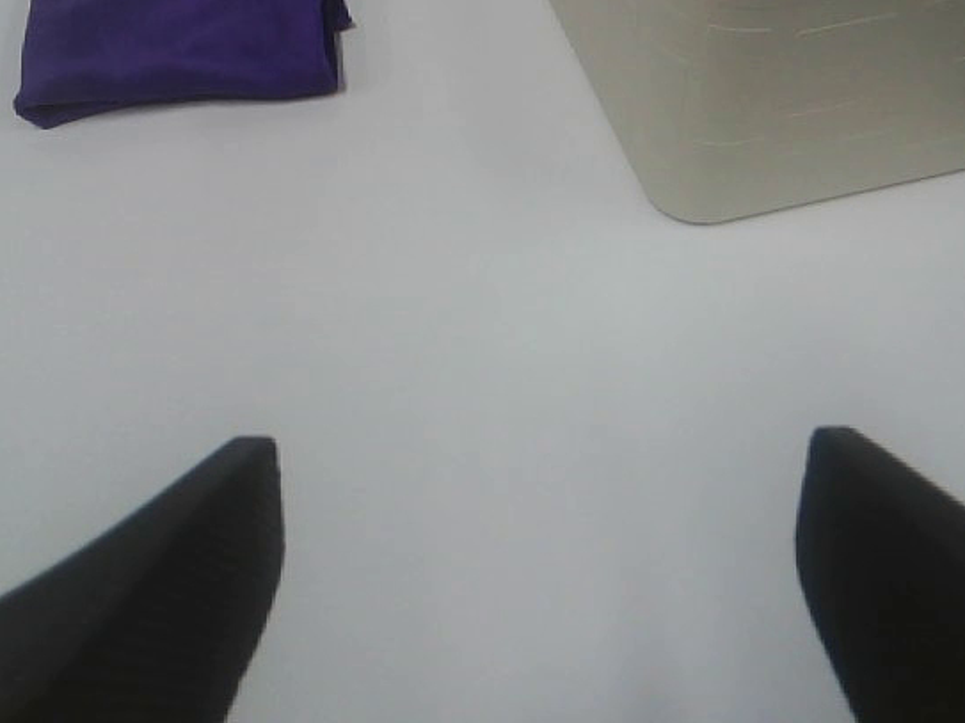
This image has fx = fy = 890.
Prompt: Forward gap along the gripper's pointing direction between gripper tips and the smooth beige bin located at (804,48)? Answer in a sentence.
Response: The fingertips would draw even with the smooth beige bin located at (804,48) after a forward move of 274 mm.

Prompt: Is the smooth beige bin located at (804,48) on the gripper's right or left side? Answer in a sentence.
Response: In the photo, the smooth beige bin located at (804,48) is found to the right of the gripper.

